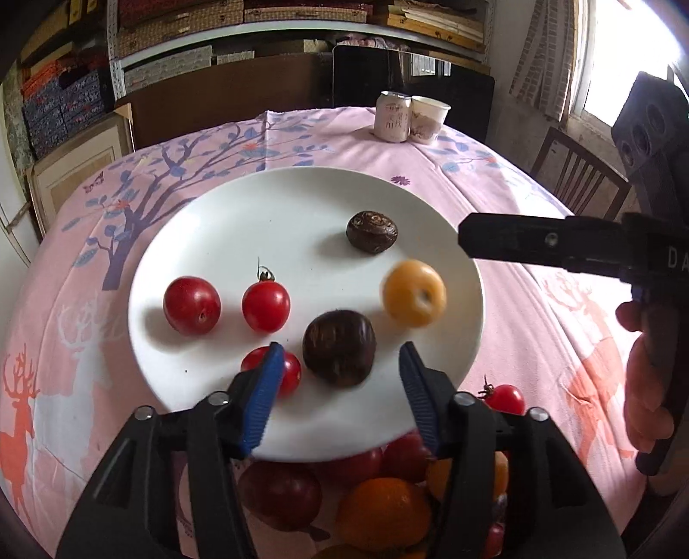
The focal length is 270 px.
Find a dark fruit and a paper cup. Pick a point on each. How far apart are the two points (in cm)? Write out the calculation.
Dark fruit: pixel (338, 342), depth ≈ 14.2 cm
Paper cup: pixel (429, 113), depth ≈ 37.8 cm
Difference in the image plane ≈ 36.6 cm
Depth difference = 37.8 - 14.2 = 23.6 cm
Straight-line distance = √(difference in the image plane² + depth difference²) = √(36.6² + 23.6²) = 43.5 cm
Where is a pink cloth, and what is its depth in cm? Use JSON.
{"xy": [553, 340], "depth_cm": 17.4}
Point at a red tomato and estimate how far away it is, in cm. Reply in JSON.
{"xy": [293, 367], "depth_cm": 13.3}
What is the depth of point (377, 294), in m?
0.194
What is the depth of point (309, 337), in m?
0.150
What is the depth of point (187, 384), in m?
0.126
